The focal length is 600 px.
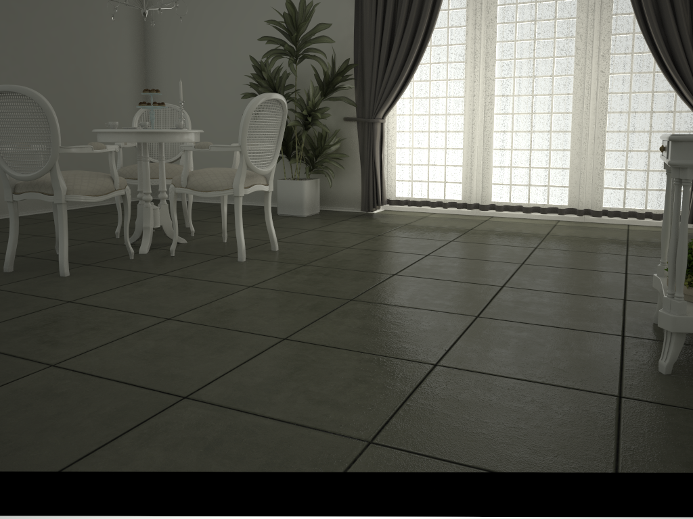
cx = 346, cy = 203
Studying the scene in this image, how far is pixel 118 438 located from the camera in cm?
158

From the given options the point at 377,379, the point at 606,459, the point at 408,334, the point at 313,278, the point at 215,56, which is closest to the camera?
the point at 606,459

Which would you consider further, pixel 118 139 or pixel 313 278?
pixel 118 139

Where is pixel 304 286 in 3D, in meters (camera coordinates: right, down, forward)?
(-0.22, 0.44, 3.16)

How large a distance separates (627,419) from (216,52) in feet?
19.7

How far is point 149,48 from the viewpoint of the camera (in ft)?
23.5

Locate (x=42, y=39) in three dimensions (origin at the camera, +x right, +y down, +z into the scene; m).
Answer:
(-3.03, -1.63, 5.96)

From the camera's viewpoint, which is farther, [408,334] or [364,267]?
[364,267]

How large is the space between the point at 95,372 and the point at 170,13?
5.81 m

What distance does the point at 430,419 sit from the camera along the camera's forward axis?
1.69m

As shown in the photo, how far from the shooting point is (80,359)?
2.13 metres

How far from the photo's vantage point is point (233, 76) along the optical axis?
21.9 feet

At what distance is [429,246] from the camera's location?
430 centimetres

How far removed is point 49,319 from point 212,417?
1.27m

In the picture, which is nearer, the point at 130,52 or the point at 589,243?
the point at 589,243

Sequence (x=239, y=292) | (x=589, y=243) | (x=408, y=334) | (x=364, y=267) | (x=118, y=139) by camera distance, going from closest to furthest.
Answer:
(x=408, y=334), (x=239, y=292), (x=364, y=267), (x=118, y=139), (x=589, y=243)

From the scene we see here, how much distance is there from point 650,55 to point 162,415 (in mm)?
4744

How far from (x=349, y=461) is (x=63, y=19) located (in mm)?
6086

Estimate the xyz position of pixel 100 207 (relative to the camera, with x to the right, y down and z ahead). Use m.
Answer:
(-2.67, 0.05, 6.48)

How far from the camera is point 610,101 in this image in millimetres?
4981

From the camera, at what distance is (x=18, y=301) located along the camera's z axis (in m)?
2.87

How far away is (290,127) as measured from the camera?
6042 mm

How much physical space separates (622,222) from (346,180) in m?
2.64
